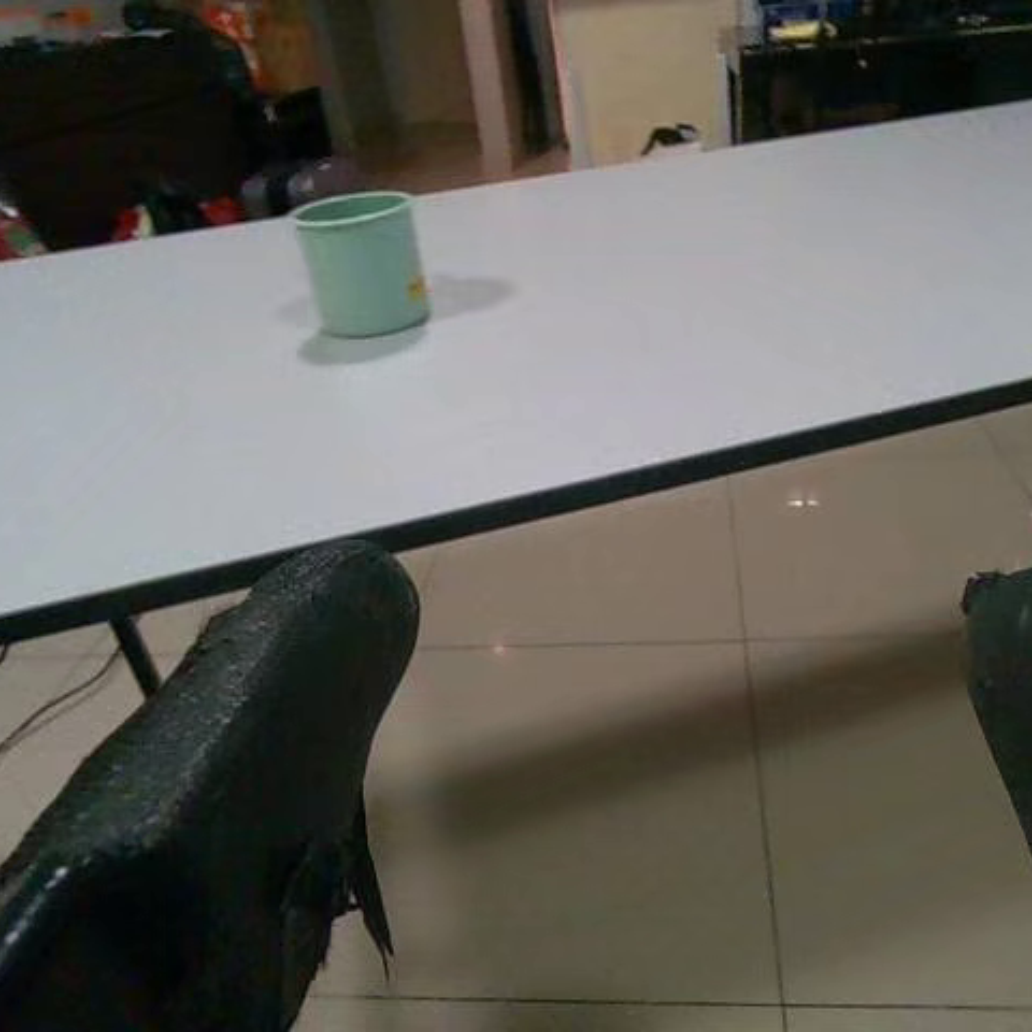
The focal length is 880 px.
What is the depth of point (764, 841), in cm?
91.4
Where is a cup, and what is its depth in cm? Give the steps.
Location: (364, 261)
Opposite edges: (310, 274), (420, 255)
Apparent size = sqrt((420 - 310)^2 + (274 - 255)^2) = 112 px
Real size: about 6.4 cm
Depth = focal length * real size / apparent size = 880 * 6.4 / 112 = 50.3 cm
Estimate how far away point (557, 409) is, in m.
0.417
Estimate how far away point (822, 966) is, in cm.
80.8
